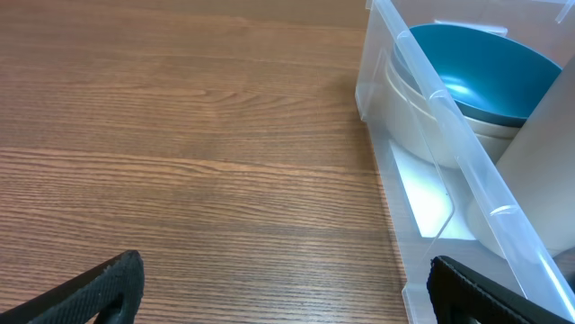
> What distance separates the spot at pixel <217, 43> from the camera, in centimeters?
about 47 centimeters
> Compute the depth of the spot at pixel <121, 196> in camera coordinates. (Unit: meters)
about 0.26 meters
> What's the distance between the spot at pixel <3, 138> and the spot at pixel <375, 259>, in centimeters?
about 38 centimeters
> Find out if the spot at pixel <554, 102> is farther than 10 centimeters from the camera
yes
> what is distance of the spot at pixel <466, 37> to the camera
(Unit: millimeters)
about 336 millimeters
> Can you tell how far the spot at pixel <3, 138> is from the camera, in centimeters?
about 29 centimeters
